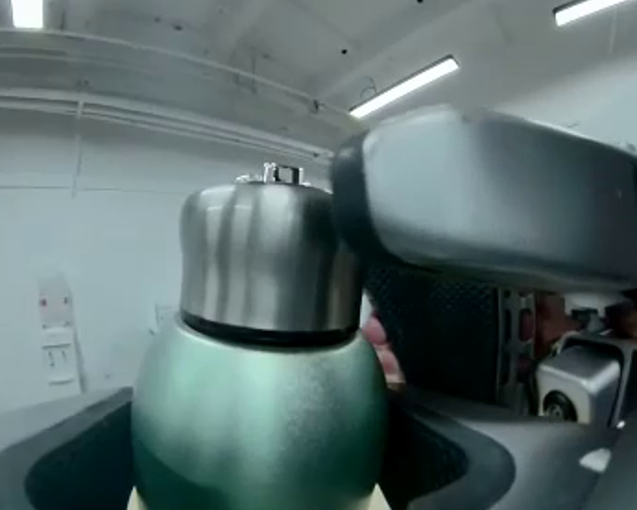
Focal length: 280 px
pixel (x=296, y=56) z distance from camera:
292.3 cm
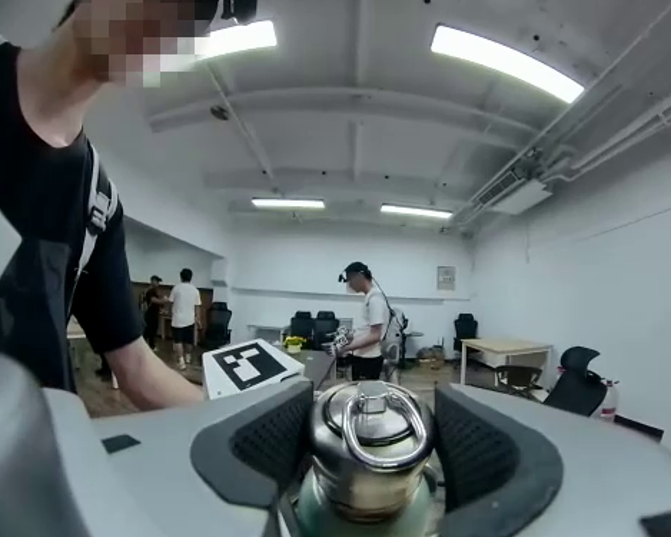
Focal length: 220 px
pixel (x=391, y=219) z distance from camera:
437.8 cm
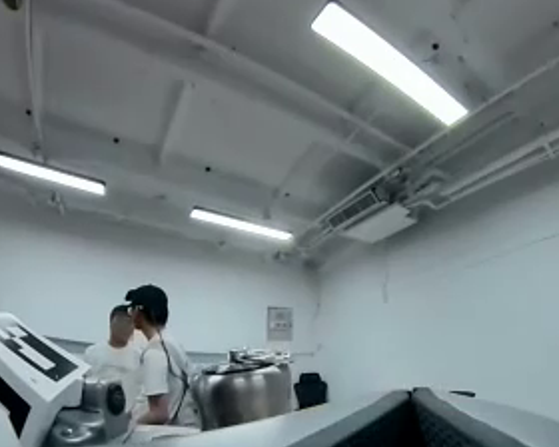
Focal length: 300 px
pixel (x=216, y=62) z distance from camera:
255.0 cm
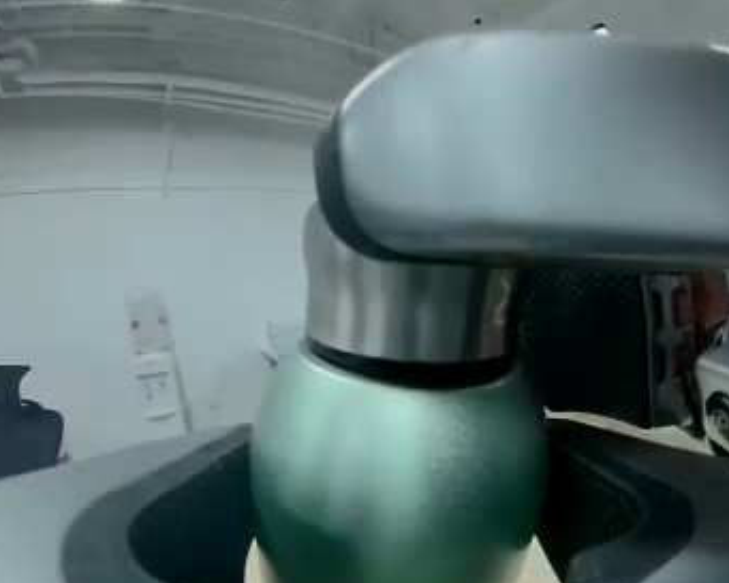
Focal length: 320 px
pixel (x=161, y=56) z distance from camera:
210.6 cm
